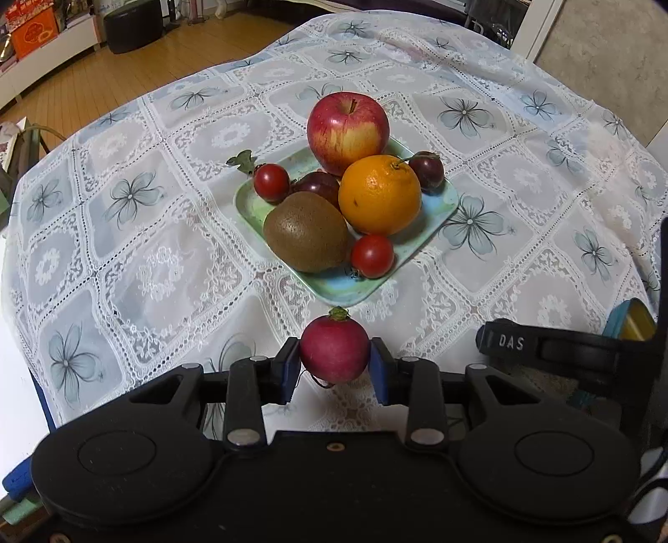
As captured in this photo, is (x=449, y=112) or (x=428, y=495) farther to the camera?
(x=449, y=112)

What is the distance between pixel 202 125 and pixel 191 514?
38.1 centimetres

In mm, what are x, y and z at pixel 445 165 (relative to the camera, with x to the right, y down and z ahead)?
(119, -118, 316)

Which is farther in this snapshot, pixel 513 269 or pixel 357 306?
pixel 513 269

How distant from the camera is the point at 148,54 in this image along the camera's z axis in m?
1.19

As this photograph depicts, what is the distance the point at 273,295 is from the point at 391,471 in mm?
183

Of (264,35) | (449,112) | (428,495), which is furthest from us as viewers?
(264,35)

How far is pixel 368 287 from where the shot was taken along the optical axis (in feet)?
0.78

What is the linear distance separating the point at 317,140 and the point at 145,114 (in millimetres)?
285

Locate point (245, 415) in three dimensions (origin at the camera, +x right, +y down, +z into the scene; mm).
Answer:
(-23, 35, 69)

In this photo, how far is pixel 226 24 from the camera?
141.9 centimetres

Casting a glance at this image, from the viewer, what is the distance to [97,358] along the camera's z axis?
0.651 feet

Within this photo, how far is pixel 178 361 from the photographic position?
203 mm

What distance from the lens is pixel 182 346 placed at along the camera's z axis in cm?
20.7

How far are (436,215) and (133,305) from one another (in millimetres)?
283

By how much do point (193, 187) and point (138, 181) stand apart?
3.35 inches

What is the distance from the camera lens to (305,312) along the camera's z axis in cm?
22.6

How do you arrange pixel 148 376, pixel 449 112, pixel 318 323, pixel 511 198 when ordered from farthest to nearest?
pixel 449 112 → pixel 511 198 → pixel 148 376 → pixel 318 323

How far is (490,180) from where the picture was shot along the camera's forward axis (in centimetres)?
31.4

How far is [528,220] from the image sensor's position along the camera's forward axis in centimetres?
28.9

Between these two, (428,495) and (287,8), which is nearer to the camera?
(428,495)

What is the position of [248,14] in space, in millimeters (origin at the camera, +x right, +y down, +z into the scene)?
(-609, -1755, 1510)

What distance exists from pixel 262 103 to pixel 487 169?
0.933 ft
